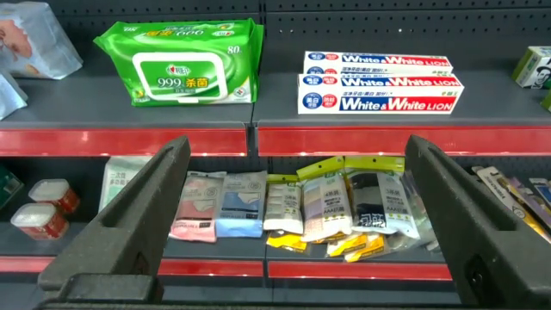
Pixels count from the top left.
gripper aperture needed for the white pack at pixel (284,216)?
A. 3.5 in
B. 1.0 in
C. 1.8 in
A.
Say how far the green wipes pack at pixel (186,63) is from the white pack at pixel (284,216).
A. 79.8 in
B. 49.1 in
C. 18.6 in
D. 30.2 in
C.
